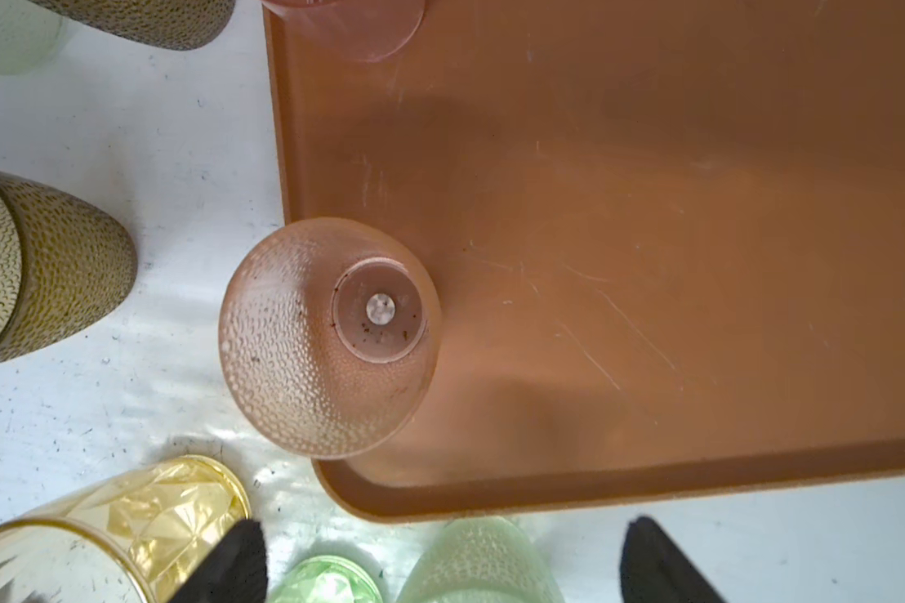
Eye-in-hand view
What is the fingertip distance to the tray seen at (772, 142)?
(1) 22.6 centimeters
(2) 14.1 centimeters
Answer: 1
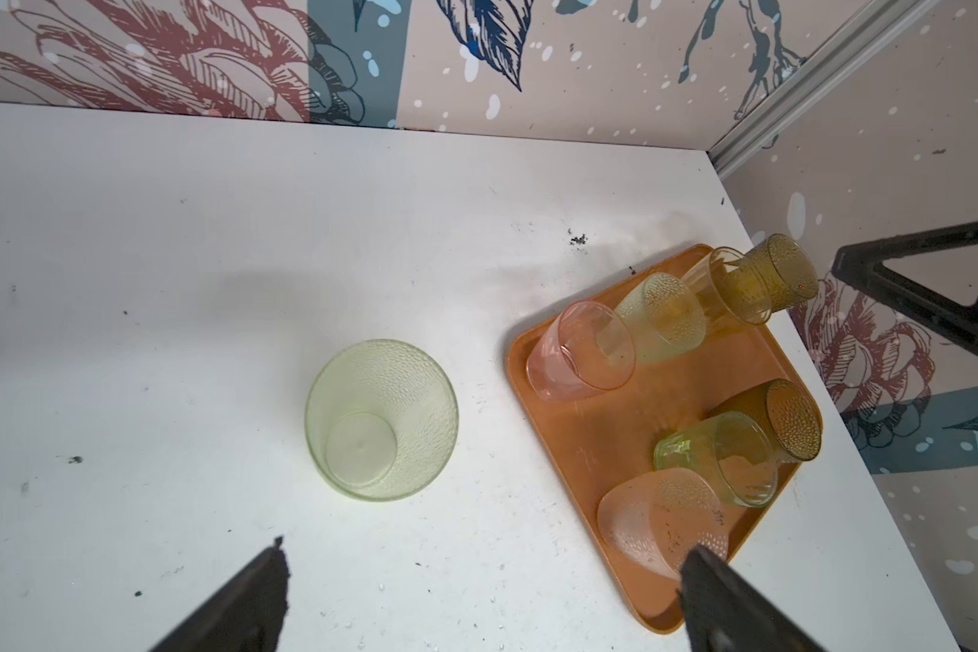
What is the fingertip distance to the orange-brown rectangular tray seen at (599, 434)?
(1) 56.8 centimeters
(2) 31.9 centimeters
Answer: 2
